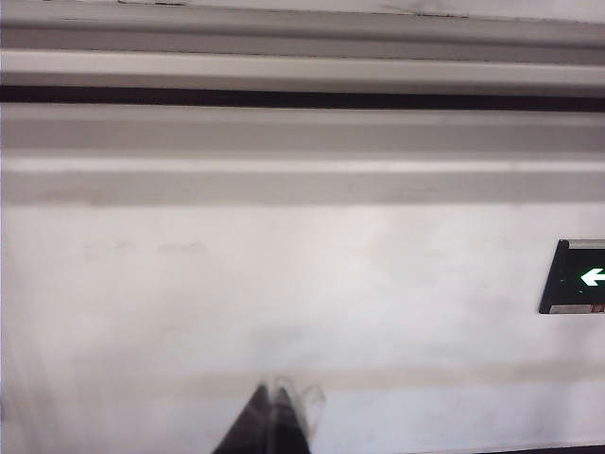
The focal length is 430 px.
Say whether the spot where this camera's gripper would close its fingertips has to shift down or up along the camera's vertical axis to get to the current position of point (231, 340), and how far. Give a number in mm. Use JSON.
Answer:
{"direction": "down", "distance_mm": 91}

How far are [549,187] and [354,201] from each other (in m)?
0.206

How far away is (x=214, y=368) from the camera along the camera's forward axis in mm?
508

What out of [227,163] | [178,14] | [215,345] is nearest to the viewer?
[178,14]

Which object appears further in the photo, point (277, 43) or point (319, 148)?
point (319, 148)

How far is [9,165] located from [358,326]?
38.8cm

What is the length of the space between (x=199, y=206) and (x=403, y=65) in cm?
22.9

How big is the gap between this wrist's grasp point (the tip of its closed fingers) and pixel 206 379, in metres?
0.457

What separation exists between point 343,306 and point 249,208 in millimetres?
160

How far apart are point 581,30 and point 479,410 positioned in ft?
1.522

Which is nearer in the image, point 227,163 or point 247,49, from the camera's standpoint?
point 247,49

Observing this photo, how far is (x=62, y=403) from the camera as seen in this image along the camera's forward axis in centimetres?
50.8

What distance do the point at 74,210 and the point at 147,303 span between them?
0.398 feet

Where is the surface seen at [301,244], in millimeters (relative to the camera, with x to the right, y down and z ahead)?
(-10, 17, 452)

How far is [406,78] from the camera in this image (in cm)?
31.4

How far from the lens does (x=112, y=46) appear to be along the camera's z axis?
33.7 cm

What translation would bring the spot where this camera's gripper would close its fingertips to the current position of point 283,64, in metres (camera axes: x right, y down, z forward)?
(-0.011, -0.160, 0.226)

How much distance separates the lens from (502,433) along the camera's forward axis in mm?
602

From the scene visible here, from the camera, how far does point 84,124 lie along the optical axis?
380mm

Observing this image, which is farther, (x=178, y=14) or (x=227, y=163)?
(x=227, y=163)

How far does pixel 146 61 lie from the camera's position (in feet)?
1.045

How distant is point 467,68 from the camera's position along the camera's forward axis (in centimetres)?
32.4

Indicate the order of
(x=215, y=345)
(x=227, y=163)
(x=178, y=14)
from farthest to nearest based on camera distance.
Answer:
(x=215, y=345)
(x=227, y=163)
(x=178, y=14)

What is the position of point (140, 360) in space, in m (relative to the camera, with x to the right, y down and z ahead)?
(-0.195, 0.152, 0.494)

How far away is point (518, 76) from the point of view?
32.5 centimetres

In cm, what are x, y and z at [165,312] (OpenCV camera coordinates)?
(-15.8, 9.2, 47.1)

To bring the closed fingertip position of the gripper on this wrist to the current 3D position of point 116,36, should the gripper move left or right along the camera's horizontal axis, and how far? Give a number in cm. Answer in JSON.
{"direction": "left", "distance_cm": 14.1}
